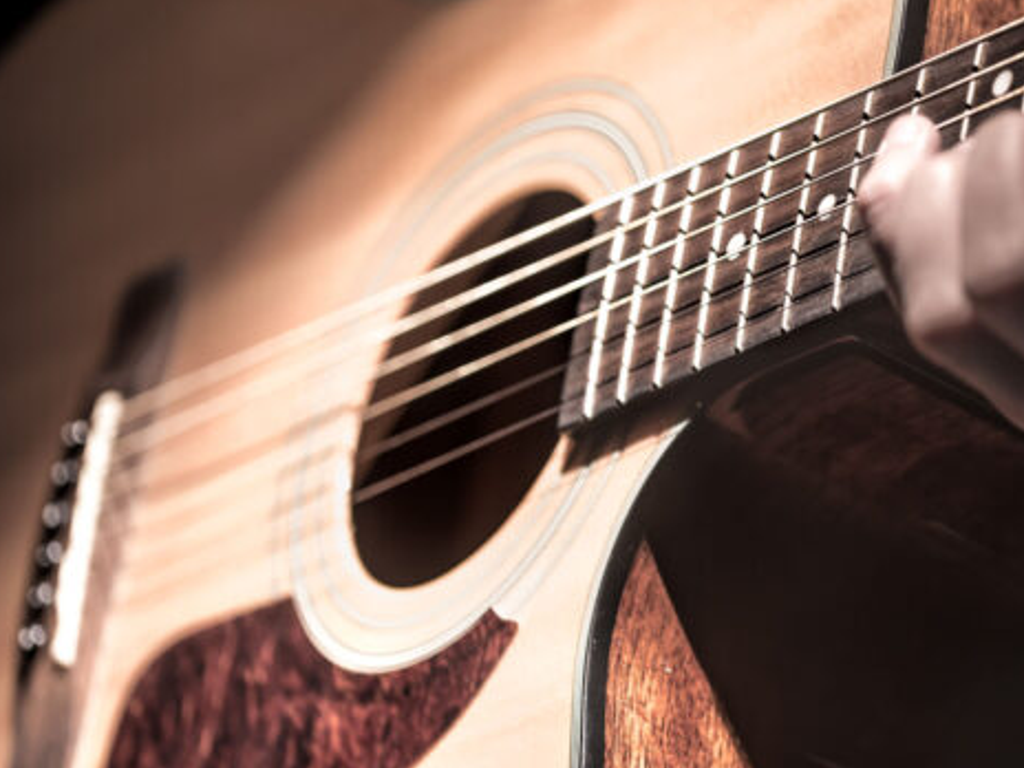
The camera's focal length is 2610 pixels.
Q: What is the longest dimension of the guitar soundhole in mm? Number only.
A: 113
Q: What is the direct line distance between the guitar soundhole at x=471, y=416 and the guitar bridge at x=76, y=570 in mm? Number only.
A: 144
